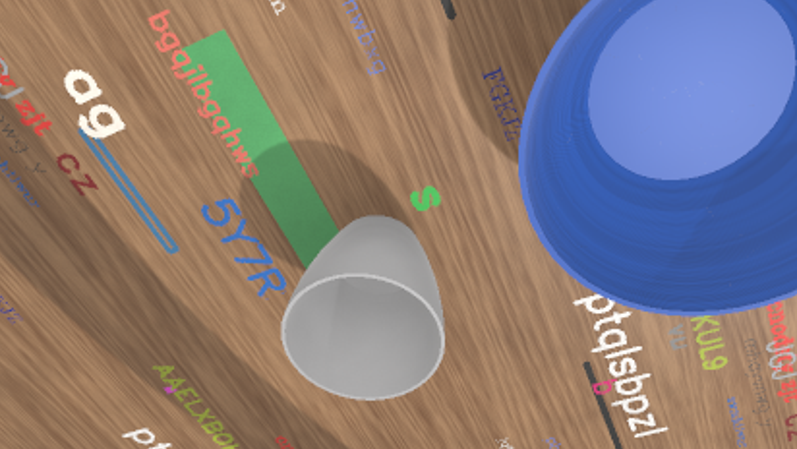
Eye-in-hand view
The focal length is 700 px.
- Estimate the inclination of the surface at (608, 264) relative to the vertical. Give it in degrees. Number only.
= 23
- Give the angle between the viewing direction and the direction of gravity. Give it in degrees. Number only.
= 31
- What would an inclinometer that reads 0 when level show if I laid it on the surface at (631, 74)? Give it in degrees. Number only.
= 0
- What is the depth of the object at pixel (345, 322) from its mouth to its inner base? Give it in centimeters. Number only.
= 5
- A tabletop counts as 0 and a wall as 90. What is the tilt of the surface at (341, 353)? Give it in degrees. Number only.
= 82
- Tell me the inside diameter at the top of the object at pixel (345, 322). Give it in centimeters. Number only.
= 5
